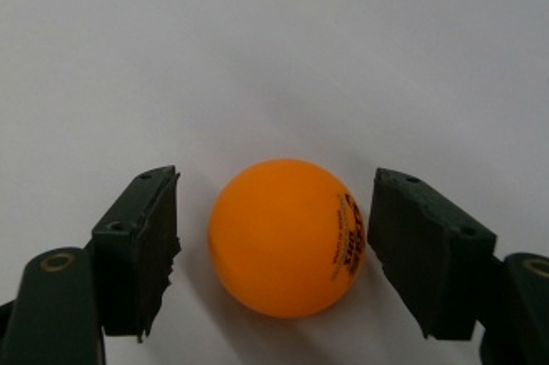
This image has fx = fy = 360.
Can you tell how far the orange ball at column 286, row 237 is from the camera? 82 millimetres.
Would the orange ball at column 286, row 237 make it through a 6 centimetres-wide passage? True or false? True.
